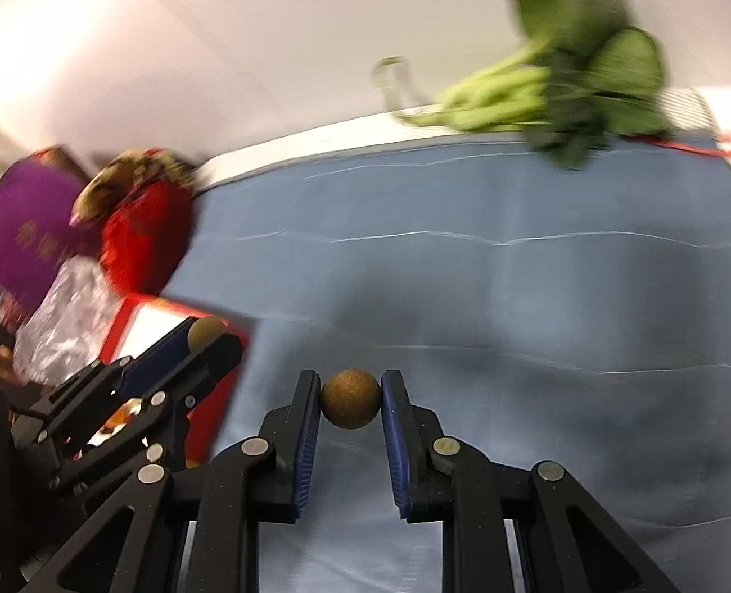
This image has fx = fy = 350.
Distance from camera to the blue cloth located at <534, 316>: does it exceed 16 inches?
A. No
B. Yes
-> A
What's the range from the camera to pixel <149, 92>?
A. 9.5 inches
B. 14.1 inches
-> B
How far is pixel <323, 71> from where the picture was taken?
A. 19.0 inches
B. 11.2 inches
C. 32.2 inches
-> B
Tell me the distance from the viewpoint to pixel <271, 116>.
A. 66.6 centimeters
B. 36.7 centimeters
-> B
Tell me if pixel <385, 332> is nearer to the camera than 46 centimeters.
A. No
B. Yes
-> B
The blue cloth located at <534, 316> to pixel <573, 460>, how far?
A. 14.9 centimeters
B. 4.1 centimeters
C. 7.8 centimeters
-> C
